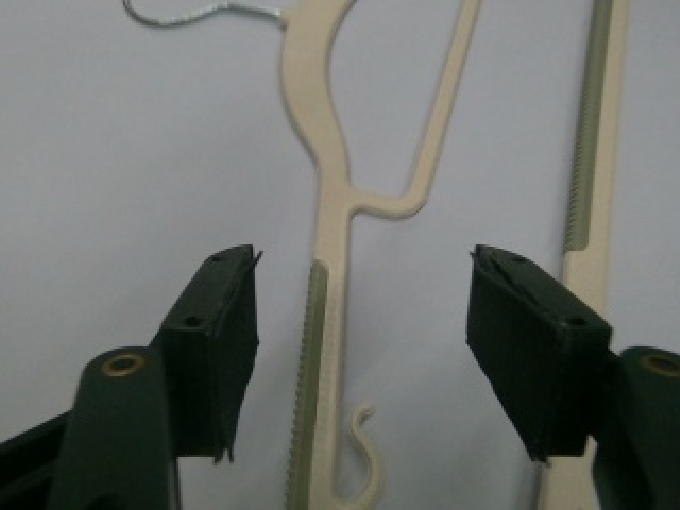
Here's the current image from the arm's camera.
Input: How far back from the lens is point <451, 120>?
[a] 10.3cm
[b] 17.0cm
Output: [b]
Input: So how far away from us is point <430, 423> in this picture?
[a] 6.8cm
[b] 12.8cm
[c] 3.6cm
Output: [b]
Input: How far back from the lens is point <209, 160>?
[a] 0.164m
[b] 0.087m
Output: [a]
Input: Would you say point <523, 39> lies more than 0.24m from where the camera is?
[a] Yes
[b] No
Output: [b]
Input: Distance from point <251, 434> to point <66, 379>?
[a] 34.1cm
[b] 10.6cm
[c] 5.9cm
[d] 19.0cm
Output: [c]
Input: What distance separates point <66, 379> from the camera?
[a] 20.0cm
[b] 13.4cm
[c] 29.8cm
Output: [b]
